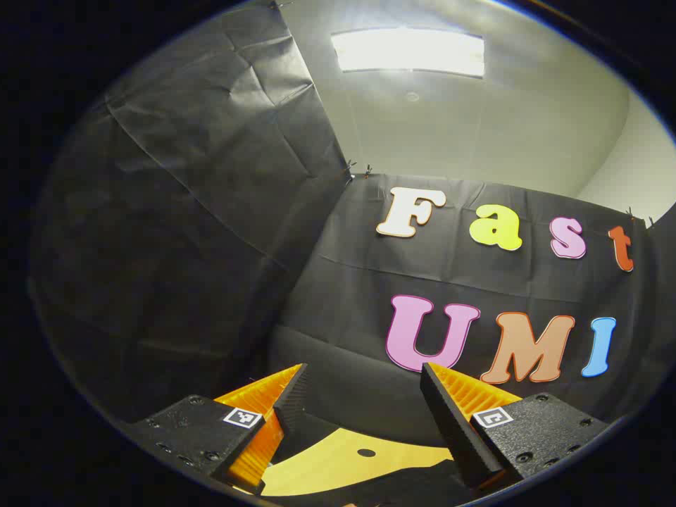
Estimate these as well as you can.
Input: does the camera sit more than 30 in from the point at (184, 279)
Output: No.
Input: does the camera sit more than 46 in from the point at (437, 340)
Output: No.
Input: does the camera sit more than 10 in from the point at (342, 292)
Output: Yes.
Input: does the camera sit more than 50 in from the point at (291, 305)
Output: No.
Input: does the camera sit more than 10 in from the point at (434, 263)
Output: Yes.
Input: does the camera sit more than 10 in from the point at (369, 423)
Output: Yes.
